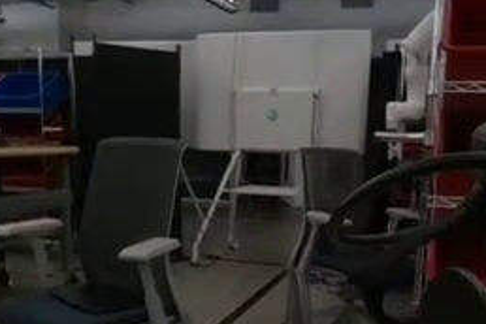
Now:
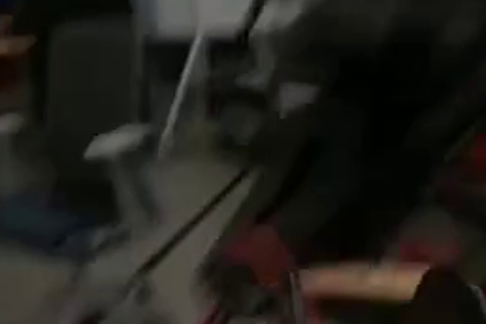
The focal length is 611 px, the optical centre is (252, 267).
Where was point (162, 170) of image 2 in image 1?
[186, 279]
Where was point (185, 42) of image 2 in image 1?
[224, 156]
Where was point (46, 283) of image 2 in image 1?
out of view
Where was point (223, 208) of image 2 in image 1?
[247, 317]
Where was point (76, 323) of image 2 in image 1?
out of view
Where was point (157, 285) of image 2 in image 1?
out of view
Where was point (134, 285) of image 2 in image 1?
out of view
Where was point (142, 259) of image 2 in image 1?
out of view
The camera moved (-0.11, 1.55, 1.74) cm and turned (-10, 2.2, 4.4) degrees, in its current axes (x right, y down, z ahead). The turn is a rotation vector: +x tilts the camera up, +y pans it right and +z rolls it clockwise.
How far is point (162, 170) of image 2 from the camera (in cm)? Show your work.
Match in image 1: (186, 279)
Lens distortion: small
With the camera's turn undone = (186, 279) rotated by (10, -2.2, -4.4) degrees = (158, 178)
Parallax in y = 178 − 170 = 8 px, too small to triangulate
Estimated depth ≈ 454.3 cm
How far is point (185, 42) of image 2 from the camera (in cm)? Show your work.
Match in image 1: (224, 156)
Lens distortion: small
With the camera's turn undone = (224, 156) rotated by (10, -2.2, -4.4) degrees = (185, 44)
Parallax in y = 44 − 42 = 2 px, too small to triangulate
Estimated depth ≈ 476.7 cm
